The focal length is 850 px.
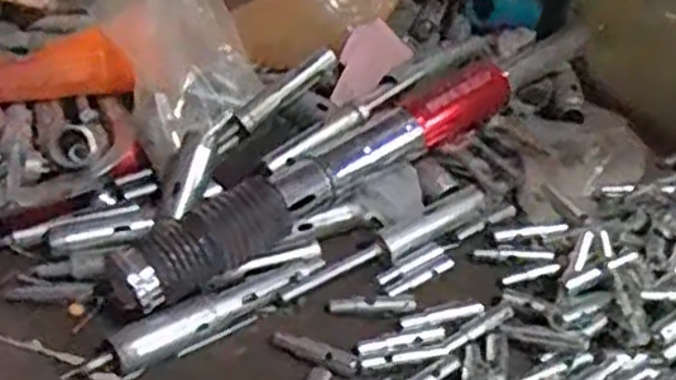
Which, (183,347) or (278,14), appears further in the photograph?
(278,14)

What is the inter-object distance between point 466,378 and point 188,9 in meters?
0.291

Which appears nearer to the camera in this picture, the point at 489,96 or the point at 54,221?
the point at 54,221

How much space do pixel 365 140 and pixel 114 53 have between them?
0.563 ft

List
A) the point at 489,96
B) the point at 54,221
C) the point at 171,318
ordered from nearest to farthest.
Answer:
1. the point at 171,318
2. the point at 54,221
3. the point at 489,96

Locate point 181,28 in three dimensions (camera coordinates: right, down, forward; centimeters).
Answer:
(-10.2, -10.5, 55.3)

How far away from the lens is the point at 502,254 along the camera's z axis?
0.547 meters

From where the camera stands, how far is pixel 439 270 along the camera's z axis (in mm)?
536

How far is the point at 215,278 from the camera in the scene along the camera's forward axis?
1.601 feet

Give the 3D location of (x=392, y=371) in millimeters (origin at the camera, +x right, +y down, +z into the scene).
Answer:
(30, 100, 467)

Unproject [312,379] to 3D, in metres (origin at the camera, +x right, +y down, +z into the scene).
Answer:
(-0.014, 0.103, 0.458)

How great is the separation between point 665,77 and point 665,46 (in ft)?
0.078

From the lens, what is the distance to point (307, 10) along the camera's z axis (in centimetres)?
63.8

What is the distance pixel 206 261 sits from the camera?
483 millimetres

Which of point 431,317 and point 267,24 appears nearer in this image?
point 431,317

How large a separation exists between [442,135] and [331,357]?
0.616ft

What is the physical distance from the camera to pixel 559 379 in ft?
1.515

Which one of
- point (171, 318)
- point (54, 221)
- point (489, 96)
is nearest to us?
point (171, 318)

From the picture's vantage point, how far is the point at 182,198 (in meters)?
0.533

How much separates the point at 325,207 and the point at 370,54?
14.3cm

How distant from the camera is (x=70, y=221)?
536 millimetres

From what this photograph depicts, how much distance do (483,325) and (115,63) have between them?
28.8cm

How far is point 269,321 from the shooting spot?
19.90 inches
